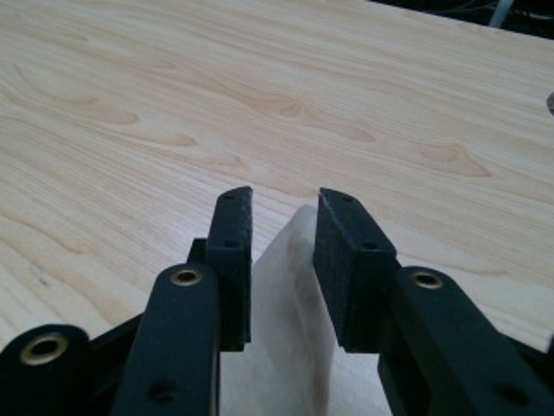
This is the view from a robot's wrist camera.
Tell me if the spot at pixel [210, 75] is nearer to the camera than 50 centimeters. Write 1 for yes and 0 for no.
1
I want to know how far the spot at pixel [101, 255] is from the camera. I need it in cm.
18.4
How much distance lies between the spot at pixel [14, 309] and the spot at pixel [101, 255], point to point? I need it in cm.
4.4
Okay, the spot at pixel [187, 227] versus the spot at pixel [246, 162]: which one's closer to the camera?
spot at pixel [187, 227]
